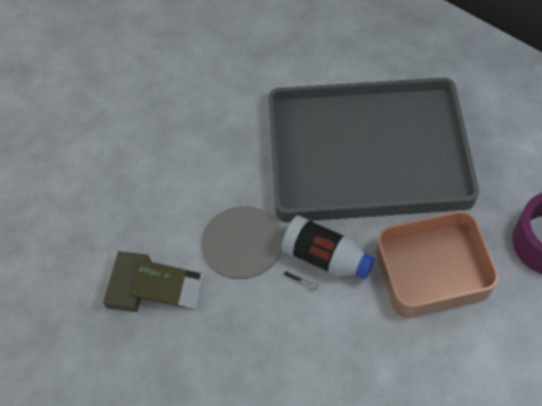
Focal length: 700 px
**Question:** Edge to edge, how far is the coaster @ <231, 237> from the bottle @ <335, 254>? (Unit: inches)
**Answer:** around 0.2 inches

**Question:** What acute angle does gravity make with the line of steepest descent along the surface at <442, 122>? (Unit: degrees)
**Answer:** around 90°

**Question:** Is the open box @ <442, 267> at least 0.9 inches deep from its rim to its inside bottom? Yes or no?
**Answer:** yes

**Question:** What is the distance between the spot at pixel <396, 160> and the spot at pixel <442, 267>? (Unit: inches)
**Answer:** around 6.5 inches

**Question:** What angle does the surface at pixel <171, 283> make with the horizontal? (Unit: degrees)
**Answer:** around 15°

